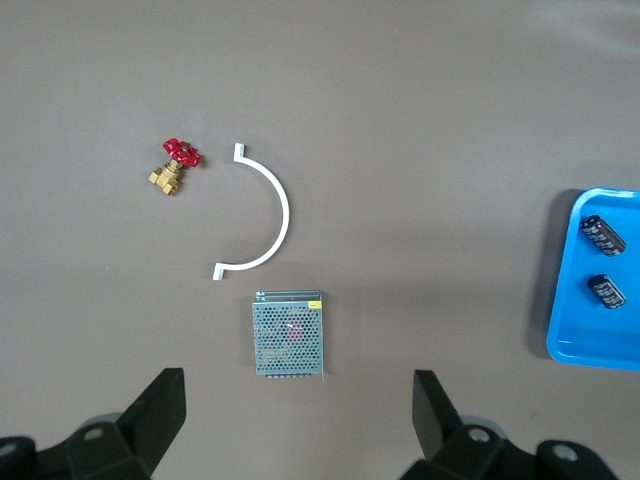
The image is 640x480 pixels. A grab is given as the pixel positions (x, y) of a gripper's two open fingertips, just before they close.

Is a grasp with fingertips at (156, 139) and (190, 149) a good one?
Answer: No

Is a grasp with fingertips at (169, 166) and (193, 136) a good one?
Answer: Yes

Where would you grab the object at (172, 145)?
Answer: [[176, 166], [193, 143]]

